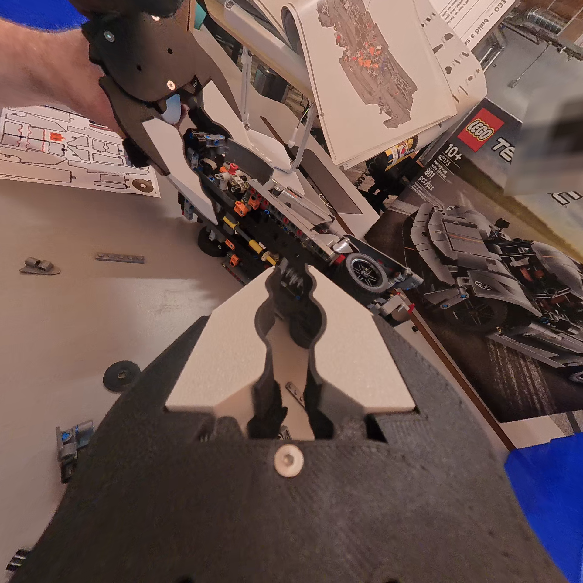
The depth of the sticker sheet at (72, 148) is 30.4 centimetres.
The camera's distance to the grey-and-blue connector at (72, 441) comes out to 14.7 centimetres.
Looking through the camera, the surface at (208, 427) is about 6.1 centimetres away.
The bare forearm at (41, 69) has a depth from the camera of 20.5 centimetres.
